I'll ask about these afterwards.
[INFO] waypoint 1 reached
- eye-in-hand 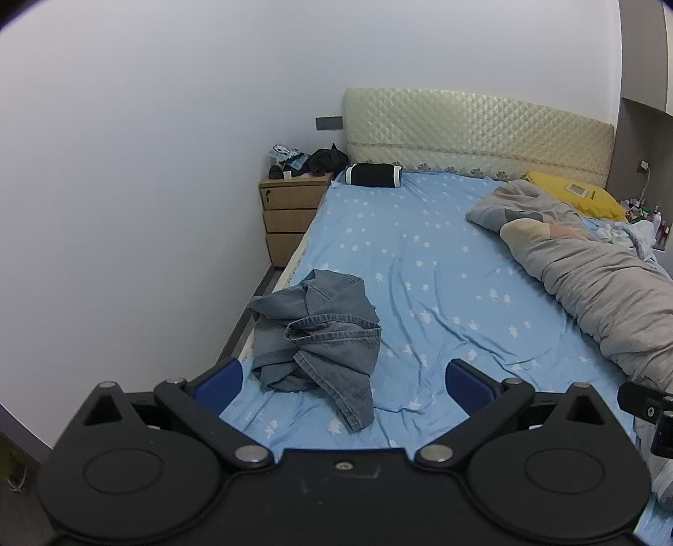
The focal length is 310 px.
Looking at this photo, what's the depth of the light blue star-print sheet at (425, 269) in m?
0.952 meters.
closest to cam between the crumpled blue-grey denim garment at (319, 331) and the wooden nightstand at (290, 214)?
The crumpled blue-grey denim garment.
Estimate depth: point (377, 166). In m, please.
1.530 meters.
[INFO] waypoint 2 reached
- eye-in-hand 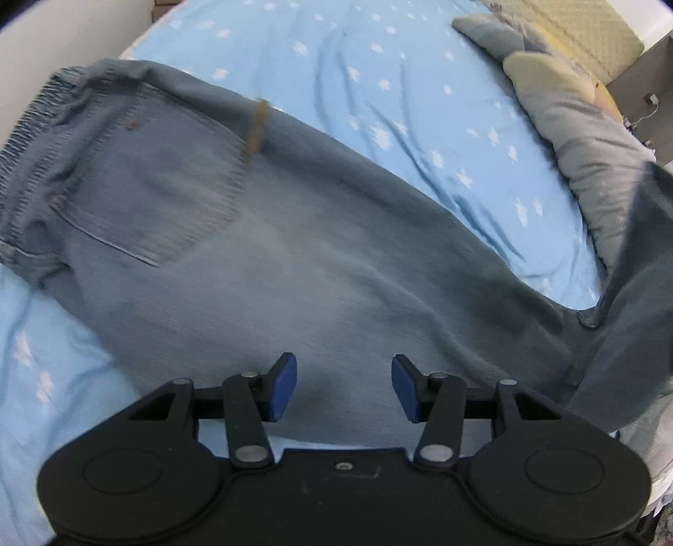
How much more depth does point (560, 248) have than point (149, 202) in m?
0.227 meters.
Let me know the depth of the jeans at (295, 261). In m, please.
0.241 meters.
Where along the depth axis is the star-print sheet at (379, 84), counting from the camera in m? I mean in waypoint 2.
0.396 meters.
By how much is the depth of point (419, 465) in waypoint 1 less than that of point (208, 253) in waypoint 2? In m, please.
0.150 meters.
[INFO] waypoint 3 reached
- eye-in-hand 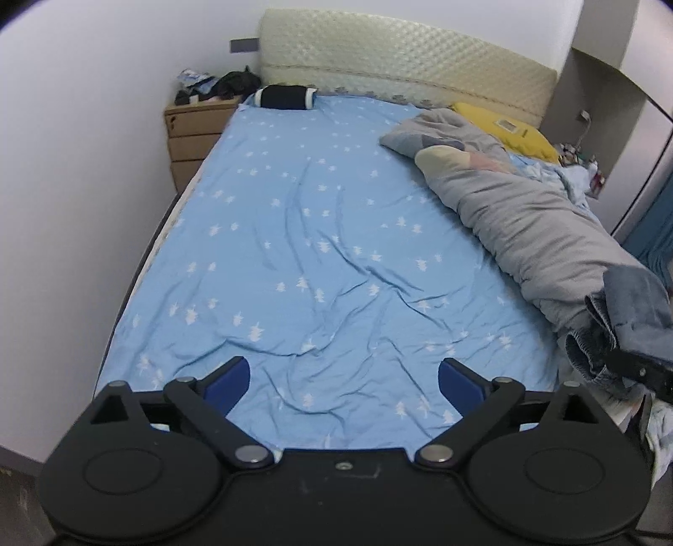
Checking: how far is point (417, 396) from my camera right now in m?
0.543 meters.
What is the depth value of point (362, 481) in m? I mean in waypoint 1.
0.051 meters.
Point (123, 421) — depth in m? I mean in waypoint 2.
0.061 meters.
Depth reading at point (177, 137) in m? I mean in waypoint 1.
0.913 meters.
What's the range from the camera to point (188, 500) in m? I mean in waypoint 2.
0.041 meters.
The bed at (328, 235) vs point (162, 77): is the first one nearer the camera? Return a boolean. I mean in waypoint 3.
True
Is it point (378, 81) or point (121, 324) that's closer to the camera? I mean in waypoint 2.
Point (121, 324).
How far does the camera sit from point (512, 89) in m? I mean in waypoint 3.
1.298 meters.
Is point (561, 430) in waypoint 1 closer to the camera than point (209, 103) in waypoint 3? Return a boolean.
True
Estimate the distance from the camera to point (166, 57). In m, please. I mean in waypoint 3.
1.024 meters.
